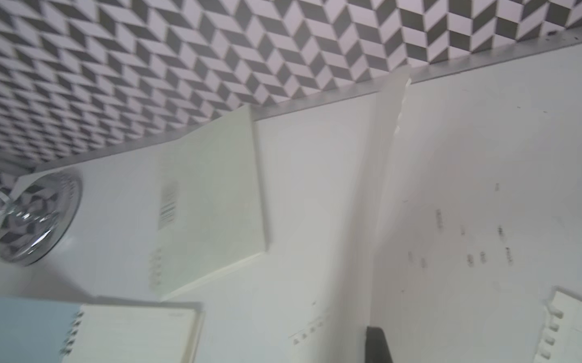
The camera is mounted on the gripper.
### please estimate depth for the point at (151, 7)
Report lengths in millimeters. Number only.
319

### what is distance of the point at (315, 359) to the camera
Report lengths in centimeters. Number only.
23.9

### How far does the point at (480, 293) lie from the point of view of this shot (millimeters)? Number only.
204

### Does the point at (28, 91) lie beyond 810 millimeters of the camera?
nope

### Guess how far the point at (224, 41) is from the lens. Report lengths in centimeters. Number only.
34.3

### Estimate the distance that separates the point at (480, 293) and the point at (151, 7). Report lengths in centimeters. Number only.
41.6

